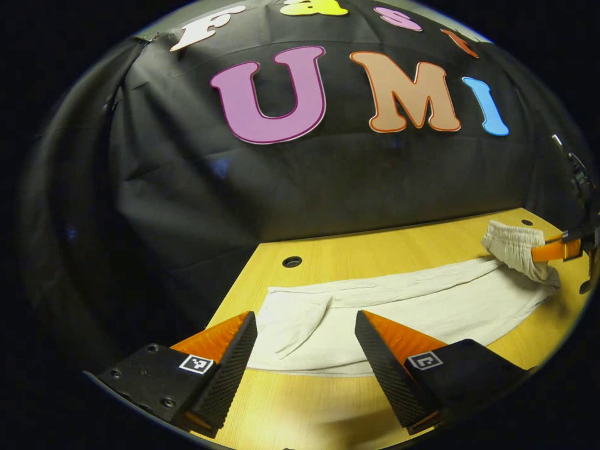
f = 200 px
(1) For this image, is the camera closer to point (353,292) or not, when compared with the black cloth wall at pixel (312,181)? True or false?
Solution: true
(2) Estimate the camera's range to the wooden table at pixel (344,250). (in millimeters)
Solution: 537 millimeters
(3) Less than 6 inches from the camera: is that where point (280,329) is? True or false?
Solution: false
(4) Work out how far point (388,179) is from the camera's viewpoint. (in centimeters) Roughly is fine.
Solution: 52 centimeters
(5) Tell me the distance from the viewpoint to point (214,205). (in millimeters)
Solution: 571 millimeters
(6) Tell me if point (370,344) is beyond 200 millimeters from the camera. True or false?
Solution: false
